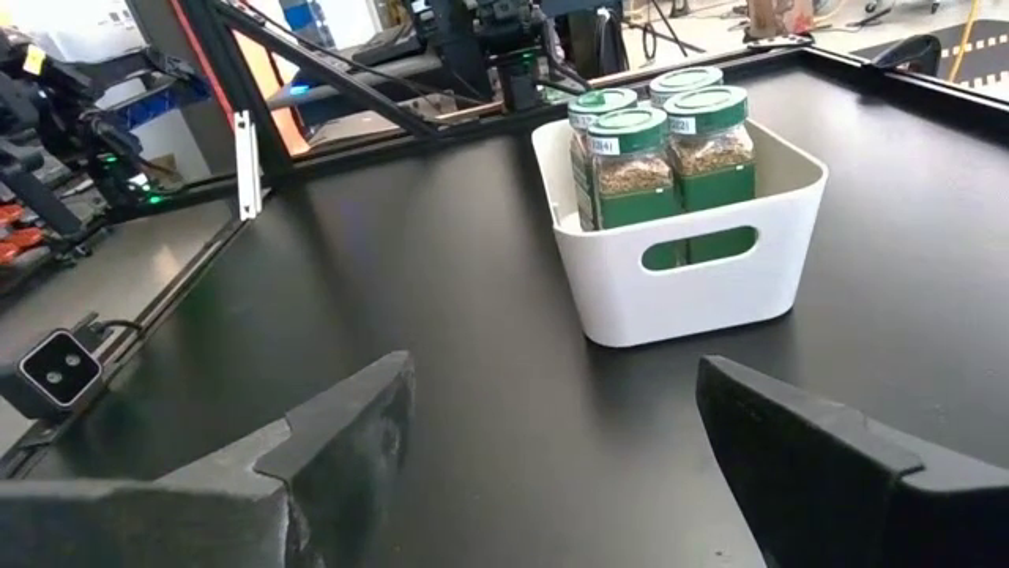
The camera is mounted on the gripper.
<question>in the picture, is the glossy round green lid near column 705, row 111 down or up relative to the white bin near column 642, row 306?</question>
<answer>Up.</answer>
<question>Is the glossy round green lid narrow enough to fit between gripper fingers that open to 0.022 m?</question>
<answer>No.</answer>
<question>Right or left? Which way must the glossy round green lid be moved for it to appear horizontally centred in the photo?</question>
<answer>Left.</answer>
